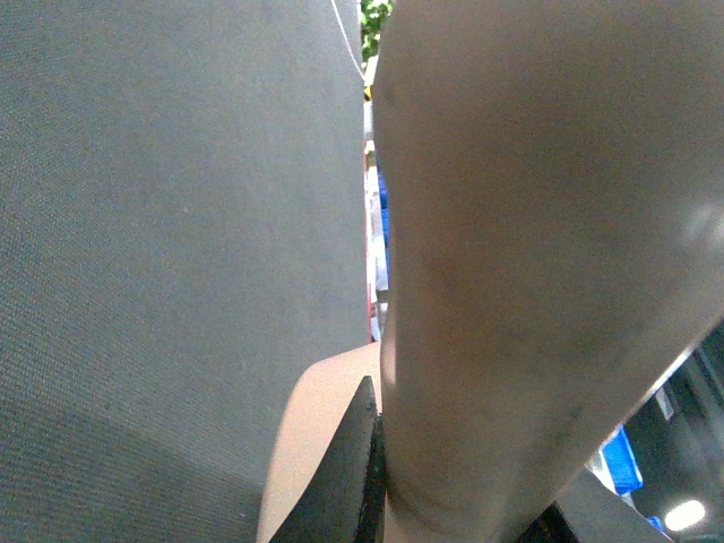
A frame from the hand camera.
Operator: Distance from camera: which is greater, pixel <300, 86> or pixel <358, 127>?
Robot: Pixel <358, 127>
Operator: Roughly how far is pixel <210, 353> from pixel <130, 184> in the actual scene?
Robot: About 4.3 in
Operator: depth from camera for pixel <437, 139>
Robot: About 1.5 in
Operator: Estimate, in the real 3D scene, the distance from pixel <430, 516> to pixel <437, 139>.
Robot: About 2.3 in
